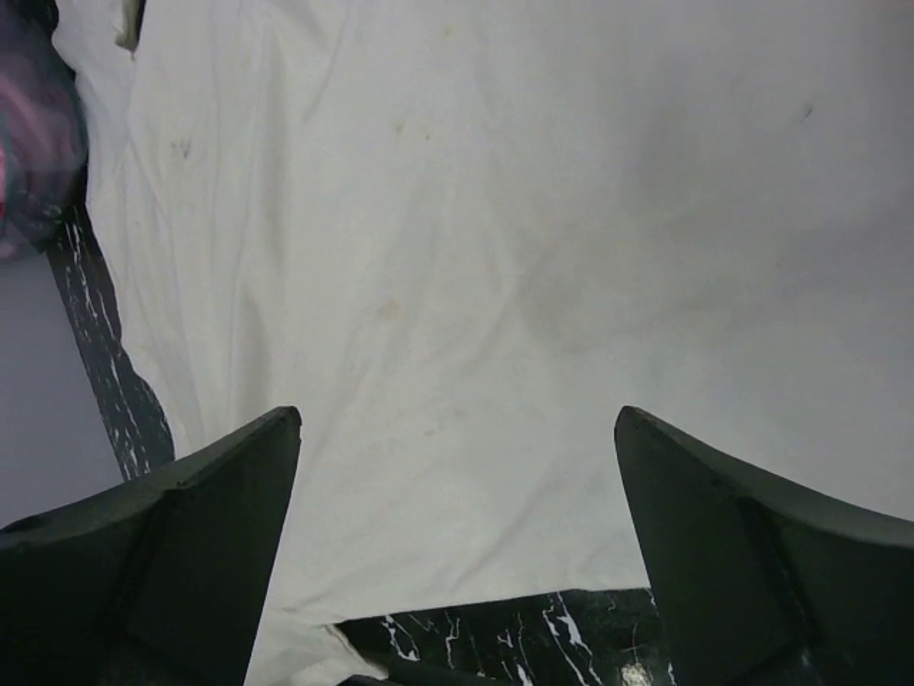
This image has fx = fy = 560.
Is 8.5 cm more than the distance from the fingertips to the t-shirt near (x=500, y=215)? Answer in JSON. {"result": false}
